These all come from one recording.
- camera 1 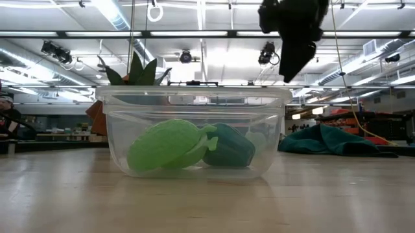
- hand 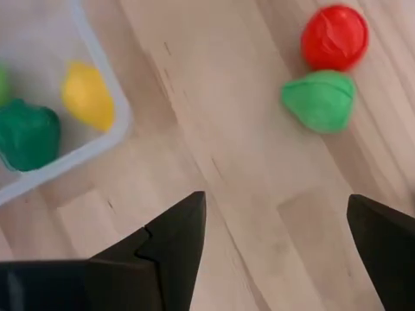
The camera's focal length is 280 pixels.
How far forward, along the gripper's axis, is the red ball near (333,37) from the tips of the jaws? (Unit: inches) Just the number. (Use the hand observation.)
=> 5.7
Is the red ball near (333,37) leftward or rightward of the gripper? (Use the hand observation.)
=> right
